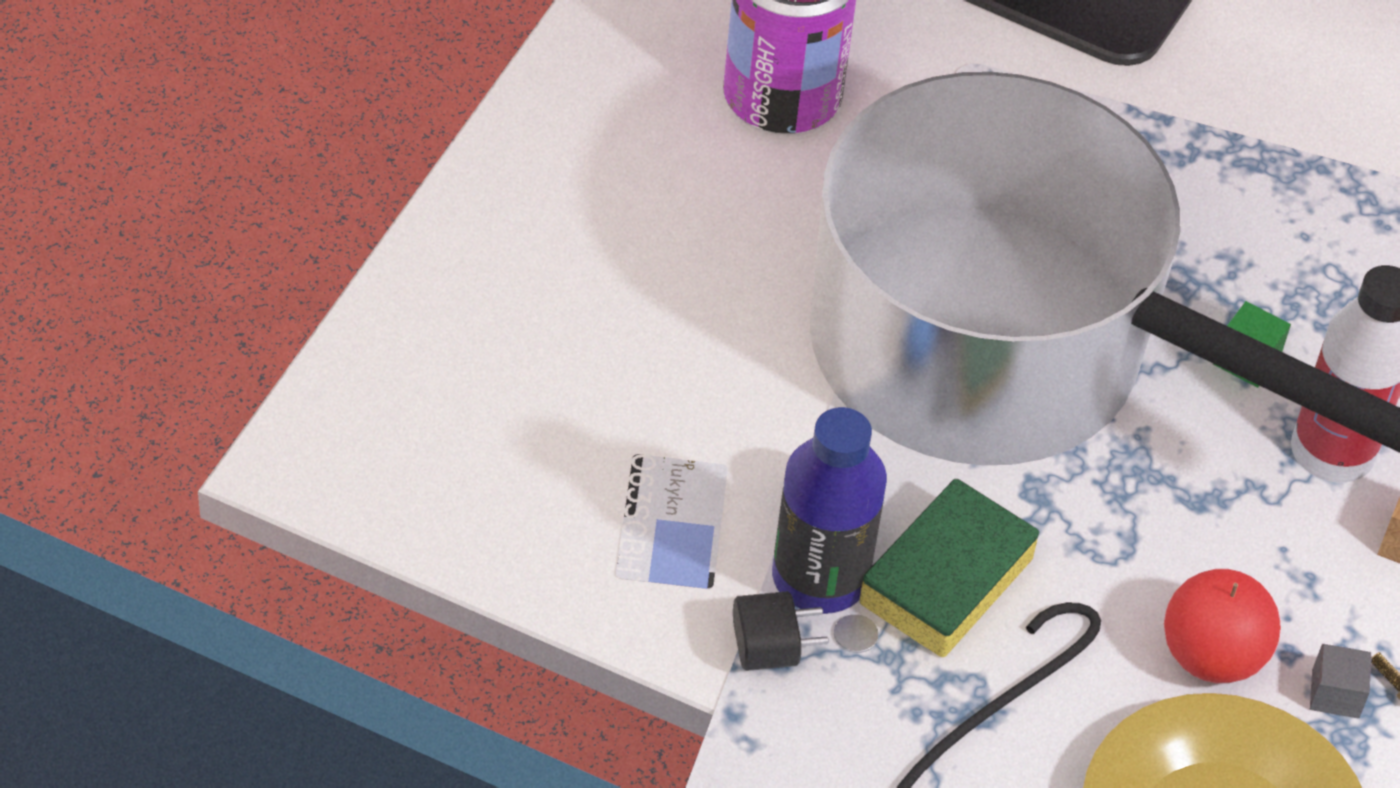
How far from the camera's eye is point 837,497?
1.720 m

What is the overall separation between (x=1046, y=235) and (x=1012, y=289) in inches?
1.93

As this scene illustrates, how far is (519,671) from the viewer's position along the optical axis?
8.480 feet

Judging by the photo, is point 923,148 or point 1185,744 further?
point 923,148

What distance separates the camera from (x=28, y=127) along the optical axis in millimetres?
2906

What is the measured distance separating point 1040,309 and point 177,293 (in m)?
1.079

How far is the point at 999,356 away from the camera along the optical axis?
1784 millimetres

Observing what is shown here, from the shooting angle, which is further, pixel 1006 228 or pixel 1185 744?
pixel 1006 228

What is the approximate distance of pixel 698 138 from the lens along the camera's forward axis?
2008 millimetres

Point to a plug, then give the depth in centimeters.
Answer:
(770, 630), 175.4 centimeters

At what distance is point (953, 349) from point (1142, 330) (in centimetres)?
11.9

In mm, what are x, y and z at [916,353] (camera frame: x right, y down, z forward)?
(118, -22, 1802)

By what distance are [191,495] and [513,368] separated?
33.24 inches

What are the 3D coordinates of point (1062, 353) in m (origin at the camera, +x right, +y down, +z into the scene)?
(0.196, -0.022, 1.789)

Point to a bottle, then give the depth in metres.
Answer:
(829, 513), 1.724 metres

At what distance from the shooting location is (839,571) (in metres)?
1.765

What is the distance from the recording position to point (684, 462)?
6.081ft

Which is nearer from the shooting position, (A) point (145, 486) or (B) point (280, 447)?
(B) point (280, 447)

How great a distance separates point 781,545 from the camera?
177.4 cm
